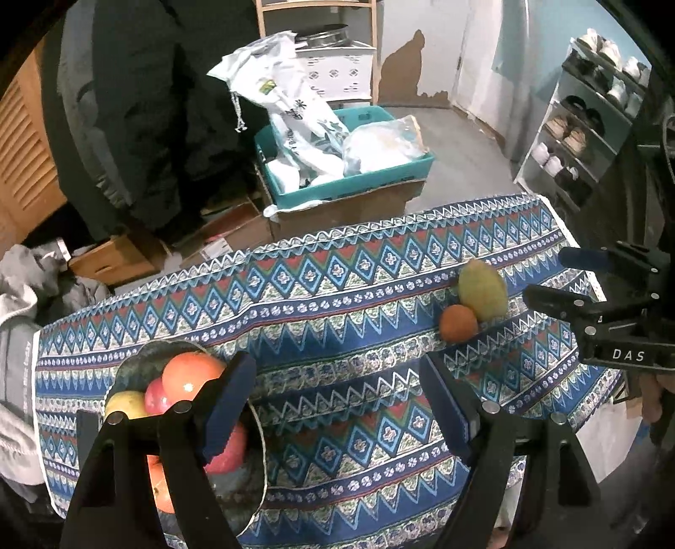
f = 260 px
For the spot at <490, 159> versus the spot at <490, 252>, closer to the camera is the spot at <490, 252>.
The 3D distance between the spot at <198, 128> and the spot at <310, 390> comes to 54cm.
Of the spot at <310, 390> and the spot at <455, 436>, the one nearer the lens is the spot at <455, 436>.
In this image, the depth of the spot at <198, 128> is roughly 42cm.
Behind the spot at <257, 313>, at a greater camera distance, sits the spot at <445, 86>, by 99cm.
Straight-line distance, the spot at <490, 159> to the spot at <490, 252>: 116cm.
